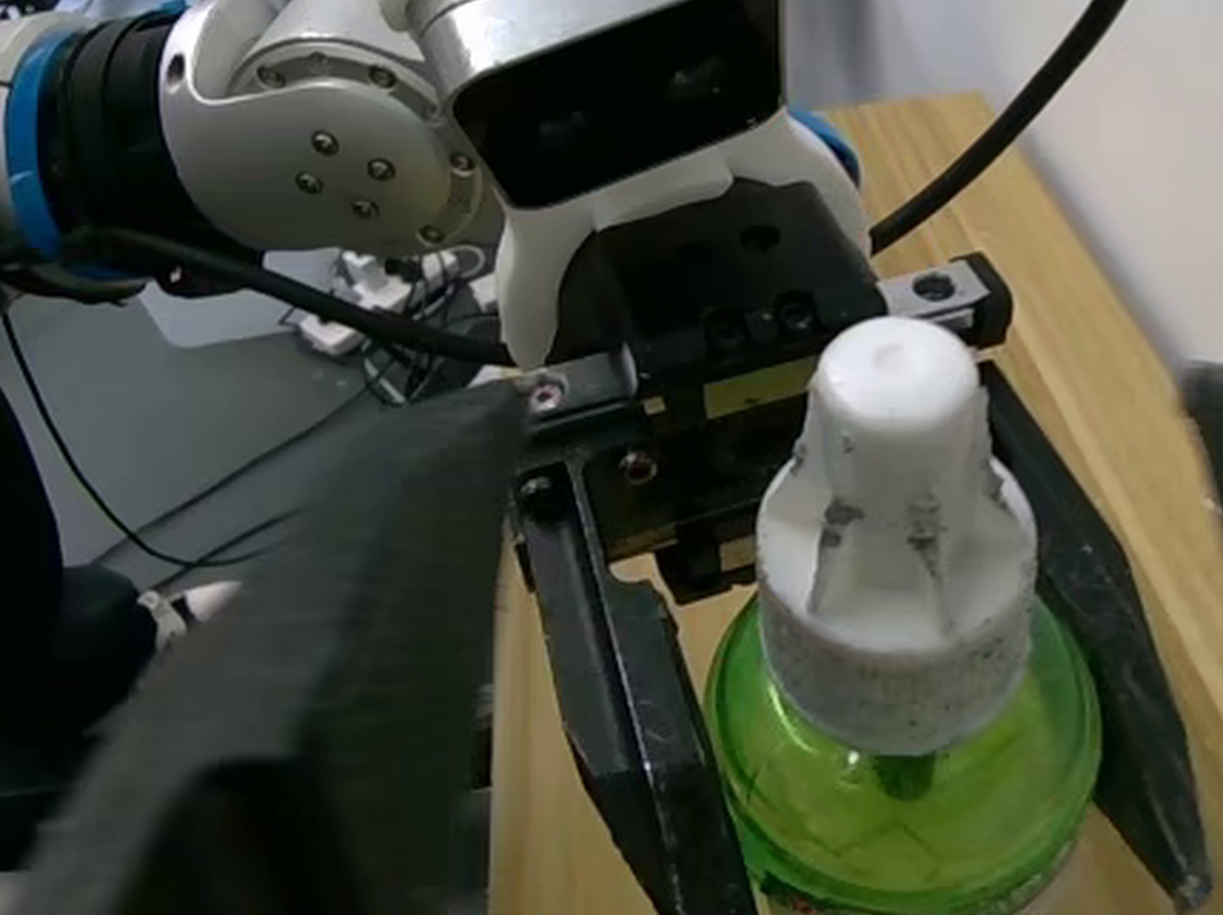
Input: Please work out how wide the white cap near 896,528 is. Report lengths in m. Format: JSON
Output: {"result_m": 0.026}
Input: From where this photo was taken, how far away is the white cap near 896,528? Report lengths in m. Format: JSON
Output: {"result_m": 0.100}
